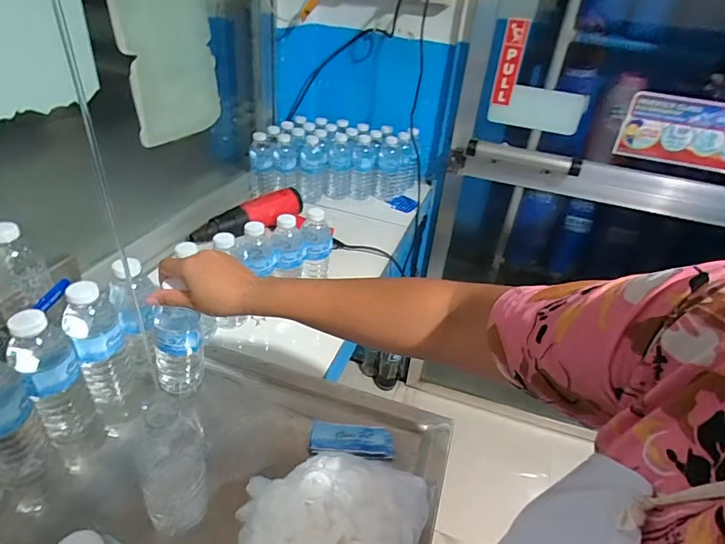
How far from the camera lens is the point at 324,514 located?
41.1 centimetres

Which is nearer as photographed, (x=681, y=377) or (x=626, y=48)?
(x=681, y=377)

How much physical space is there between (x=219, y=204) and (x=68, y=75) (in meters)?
0.48

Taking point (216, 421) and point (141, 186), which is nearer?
point (216, 421)

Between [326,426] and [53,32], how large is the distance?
2.228 feet

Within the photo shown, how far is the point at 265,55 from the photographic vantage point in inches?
45.25

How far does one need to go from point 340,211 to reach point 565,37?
1256mm

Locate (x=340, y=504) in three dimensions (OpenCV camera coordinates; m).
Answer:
(-0.019, 0.212, 0.408)

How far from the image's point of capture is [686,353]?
0.23m

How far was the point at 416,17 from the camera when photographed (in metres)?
1.12

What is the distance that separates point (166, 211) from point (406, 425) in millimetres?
799

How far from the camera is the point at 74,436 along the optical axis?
55.4cm

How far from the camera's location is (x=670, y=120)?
3.457ft

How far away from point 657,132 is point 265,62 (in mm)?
998

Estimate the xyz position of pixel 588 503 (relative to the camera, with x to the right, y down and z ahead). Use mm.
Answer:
(131, 134, 255)

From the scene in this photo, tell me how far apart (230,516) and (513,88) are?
1108mm

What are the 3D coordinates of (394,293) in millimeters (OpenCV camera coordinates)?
(33, 21, 447)

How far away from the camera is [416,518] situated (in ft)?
1.48

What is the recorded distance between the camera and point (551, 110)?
115.2 centimetres

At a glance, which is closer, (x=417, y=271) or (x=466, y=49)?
(x=466, y=49)

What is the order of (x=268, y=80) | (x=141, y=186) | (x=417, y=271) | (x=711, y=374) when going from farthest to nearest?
(x=417, y=271), (x=268, y=80), (x=141, y=186), (x=711, y=374)

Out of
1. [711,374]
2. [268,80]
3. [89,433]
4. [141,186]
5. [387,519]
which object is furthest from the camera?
[268,80]

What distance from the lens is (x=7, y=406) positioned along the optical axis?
453mm
